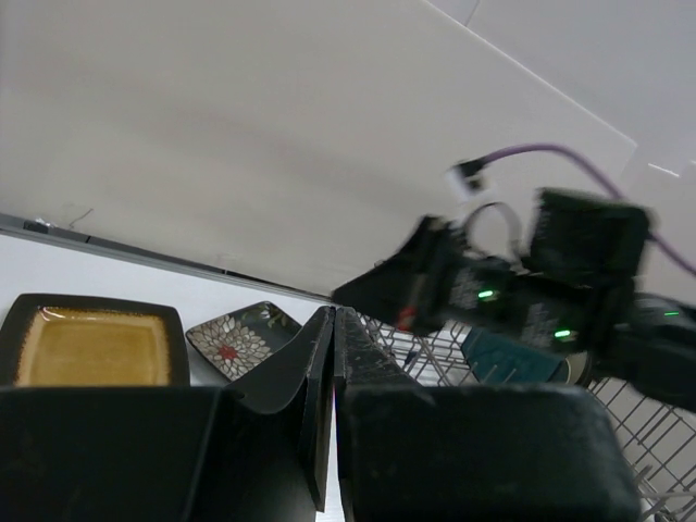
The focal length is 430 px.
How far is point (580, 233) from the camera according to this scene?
0.29 meters

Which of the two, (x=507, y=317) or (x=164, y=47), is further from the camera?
(x=164, y=47)

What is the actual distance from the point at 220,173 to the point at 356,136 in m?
0.24

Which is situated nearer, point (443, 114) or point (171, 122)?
point (171, 122)

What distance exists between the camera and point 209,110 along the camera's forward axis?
2.173 feet

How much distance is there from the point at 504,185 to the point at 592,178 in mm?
225

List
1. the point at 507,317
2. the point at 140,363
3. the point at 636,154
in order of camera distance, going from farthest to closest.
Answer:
the point at 636,154 > the point at 140,363 > the point at 507,317

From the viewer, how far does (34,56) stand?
1.869 feet

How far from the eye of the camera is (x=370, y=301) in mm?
372

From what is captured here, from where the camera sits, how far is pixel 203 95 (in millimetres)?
649

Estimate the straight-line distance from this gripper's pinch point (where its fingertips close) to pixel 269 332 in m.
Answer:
0.56

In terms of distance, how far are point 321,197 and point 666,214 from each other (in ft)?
2.33

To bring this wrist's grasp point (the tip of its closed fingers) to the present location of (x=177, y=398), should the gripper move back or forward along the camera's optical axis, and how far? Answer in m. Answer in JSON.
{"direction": "back", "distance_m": 0.115}

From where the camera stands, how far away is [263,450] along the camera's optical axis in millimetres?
52

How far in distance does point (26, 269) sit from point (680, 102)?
4.086 feet

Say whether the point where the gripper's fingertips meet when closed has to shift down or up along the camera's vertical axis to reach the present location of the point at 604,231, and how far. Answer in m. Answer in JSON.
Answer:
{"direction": "up", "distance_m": 0.041}

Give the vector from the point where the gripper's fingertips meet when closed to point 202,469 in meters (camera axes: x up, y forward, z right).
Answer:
(-0.001, -0.113, -0.007)

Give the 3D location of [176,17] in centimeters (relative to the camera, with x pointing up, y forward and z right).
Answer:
(34.9, 58.9, -24.4)

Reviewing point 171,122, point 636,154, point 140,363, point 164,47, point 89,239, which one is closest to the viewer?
point 140,363

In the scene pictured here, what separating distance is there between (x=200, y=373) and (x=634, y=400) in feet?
2.72

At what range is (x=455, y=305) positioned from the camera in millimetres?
330

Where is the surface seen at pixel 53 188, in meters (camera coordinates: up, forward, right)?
(0.123, 0.660, -0.467)

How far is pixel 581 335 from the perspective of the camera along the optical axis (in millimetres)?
302

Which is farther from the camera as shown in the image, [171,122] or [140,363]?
[171,122]

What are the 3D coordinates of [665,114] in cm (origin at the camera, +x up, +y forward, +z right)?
(32.6, 90.0, 67.2)

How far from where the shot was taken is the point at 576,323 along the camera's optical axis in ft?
0.99
